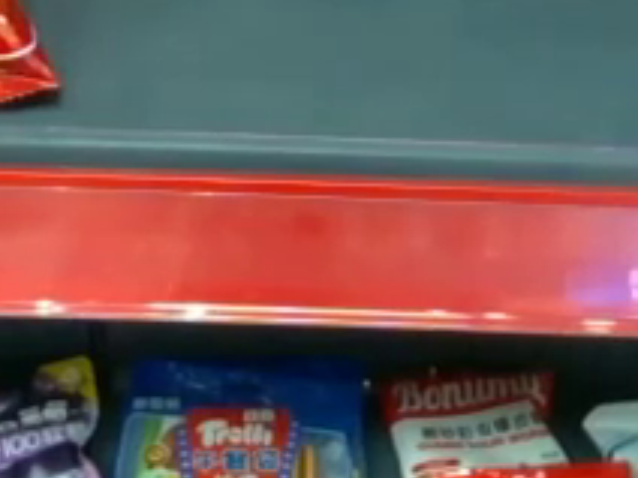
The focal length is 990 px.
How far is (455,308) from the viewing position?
258 mm

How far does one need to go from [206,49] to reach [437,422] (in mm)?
411

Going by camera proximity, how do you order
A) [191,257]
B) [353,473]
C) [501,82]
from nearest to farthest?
[191,257], [501,82], [353,473]

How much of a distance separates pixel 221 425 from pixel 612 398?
27.5 cm

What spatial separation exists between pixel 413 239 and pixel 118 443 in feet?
1.288

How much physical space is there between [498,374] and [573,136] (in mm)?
429

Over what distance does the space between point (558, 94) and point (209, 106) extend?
0.099 meters

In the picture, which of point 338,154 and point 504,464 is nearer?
point 338,154

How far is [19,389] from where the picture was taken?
0.617 m

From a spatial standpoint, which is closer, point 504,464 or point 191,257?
point 191,257

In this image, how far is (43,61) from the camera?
0.875 feet

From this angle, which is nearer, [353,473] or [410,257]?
[410,257]

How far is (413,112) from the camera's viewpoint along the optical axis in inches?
10.78

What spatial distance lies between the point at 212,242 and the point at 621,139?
0.112m

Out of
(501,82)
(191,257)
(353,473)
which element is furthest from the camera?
(353,473)

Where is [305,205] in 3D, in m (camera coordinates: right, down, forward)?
(-0.004, -0.008, 0.246)

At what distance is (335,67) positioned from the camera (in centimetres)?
29.1

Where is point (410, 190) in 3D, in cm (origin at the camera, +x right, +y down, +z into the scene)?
(2.2, -1.1, 24.8)

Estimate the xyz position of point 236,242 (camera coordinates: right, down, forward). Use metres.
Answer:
(-0.021, 0.001, 0.248)

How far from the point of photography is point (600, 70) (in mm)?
303

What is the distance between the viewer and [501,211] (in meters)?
0.251

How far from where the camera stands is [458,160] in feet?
0.835

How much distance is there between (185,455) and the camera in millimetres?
588
